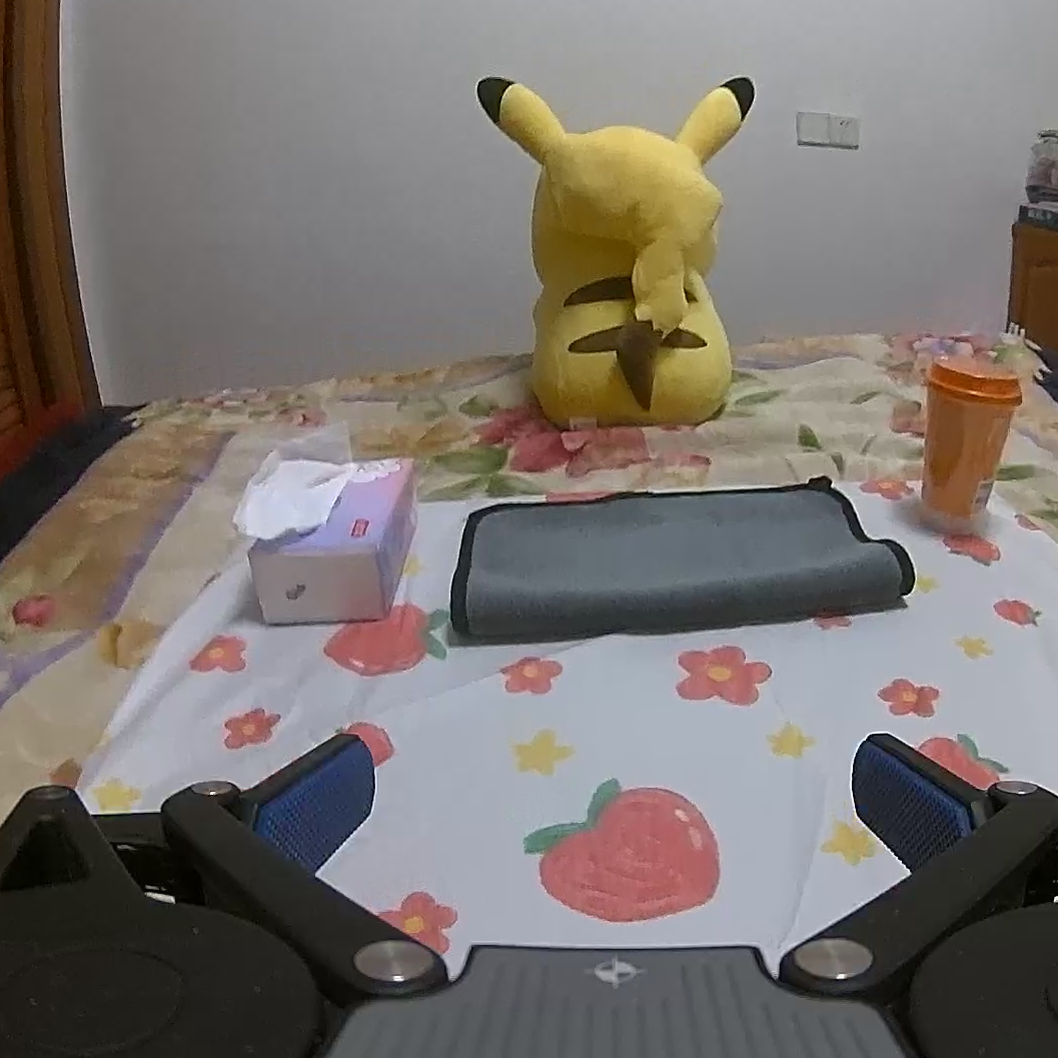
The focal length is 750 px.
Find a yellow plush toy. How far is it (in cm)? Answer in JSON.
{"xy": [631, 343], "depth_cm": 76.0}
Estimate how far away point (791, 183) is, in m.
1.651
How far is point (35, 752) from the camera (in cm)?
35.0
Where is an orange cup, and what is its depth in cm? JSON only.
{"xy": [975, 397], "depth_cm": 50.3}
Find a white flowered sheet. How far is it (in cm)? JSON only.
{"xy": [653, 791], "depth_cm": 33.6}
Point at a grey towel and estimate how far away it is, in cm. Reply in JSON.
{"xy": [620, 565], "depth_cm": 49.6}
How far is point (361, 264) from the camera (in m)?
1.615
